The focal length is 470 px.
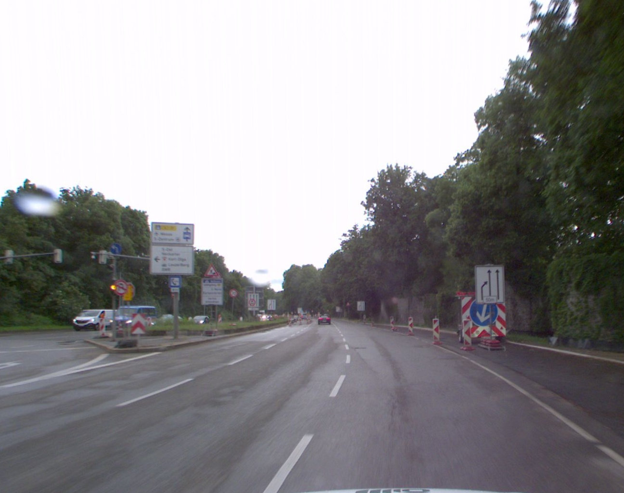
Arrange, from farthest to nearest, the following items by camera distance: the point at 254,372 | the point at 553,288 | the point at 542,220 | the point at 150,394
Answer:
the point at 542,220
the point at 553,288
the point at 254,372
the point at 150,394

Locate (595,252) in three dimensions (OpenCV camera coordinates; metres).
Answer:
(15.03, 0.24, 22.59)

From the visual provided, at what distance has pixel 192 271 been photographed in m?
25.5

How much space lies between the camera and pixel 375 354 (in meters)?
17.1

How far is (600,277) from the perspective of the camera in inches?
729

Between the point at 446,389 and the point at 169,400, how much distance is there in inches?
200

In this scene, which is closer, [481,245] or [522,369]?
[522,369]

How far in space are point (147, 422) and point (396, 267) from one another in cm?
5173

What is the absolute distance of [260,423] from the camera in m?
6.44

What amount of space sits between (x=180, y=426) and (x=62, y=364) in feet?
32.1

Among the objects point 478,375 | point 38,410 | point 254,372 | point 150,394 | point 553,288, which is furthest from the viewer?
point 553,288

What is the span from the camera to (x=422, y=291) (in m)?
58.4

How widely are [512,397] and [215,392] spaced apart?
5512 mm

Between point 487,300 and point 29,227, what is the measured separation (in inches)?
1995

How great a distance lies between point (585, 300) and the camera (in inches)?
745

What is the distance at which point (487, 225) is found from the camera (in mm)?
27175

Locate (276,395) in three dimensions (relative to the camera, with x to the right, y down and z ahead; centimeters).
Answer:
(-60, 272, 851)

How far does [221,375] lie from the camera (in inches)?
452

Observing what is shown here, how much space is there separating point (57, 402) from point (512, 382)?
8.37 m

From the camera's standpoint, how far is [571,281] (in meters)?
19.9

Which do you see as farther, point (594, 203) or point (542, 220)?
point (542, 220)

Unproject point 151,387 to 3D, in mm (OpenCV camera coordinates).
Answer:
(-3167, 2871, 9813)

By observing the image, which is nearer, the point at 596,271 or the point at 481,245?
the point at 596,271
